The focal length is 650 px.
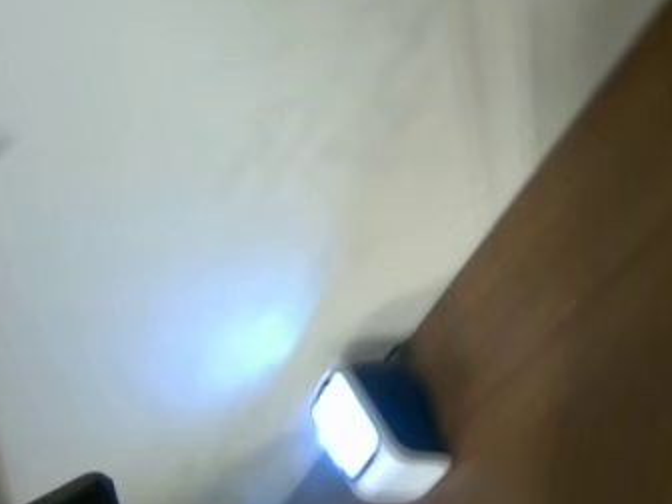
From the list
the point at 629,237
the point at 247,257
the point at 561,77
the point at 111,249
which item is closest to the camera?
the point at 629,237

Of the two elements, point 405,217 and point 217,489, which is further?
point 217,489

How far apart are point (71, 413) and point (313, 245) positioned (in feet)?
1.006

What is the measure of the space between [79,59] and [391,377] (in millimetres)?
381

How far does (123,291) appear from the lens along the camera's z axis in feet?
1.648

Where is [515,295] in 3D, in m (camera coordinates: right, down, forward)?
(0.131, 0.031, 0.460)

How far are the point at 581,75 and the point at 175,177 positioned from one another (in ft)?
0.849

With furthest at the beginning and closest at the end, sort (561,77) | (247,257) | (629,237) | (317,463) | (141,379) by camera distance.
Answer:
(317,463) > (141,379) > (247,257) > (561,77) > (629,237)

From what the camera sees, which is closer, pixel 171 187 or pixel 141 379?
pixel 171 187

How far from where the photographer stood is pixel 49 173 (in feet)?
1.314

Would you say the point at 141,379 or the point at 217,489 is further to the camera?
the point at 217,489

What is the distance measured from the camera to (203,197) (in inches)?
17.17

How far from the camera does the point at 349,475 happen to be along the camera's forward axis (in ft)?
1.900

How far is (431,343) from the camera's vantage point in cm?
57.9

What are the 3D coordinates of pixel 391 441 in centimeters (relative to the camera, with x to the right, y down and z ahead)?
(4.8, 16.2, 55.0)

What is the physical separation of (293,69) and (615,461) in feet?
0.959

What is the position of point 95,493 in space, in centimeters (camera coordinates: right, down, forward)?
(-3.3, 3.3, 9.5)

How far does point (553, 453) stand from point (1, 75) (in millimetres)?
383

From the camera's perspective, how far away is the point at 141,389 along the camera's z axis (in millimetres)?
624

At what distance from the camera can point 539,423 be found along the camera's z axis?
431 millimetres

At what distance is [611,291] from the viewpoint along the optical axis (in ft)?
1.211

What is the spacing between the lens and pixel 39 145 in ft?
1.259

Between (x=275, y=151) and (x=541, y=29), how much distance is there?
17.6 centimetres
